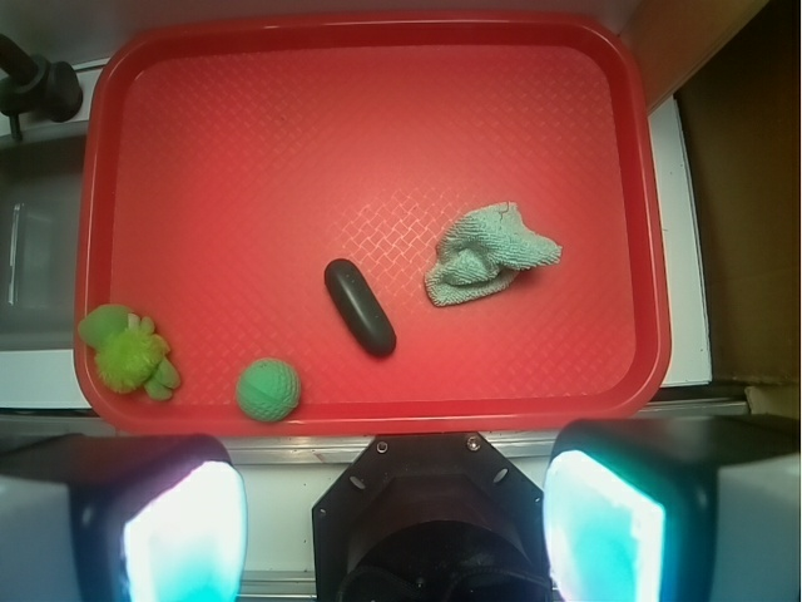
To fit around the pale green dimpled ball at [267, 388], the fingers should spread 4 centimetres.
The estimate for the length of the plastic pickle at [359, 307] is 7 centimetres.
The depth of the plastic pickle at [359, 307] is 26 centimetres.
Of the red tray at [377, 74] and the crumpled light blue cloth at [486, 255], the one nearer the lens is the crumpled light blue cloth.
